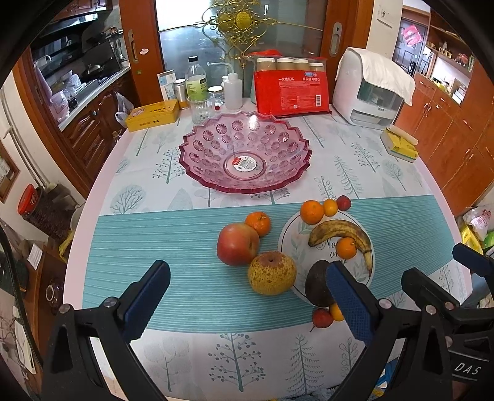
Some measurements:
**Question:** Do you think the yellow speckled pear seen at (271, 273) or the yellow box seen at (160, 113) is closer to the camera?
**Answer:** yellow speckled pear

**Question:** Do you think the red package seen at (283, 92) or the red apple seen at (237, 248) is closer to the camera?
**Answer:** red apple

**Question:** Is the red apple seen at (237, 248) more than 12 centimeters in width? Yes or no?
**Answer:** No.

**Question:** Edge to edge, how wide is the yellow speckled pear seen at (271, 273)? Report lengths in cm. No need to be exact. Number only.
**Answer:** 7

